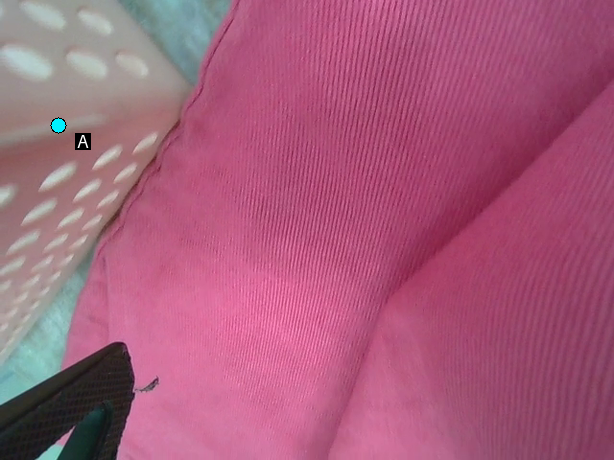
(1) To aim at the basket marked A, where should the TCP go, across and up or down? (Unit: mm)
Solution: 52 millimetres left; 58 millimetres up.
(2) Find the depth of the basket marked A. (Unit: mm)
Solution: Around 75 millimetres.
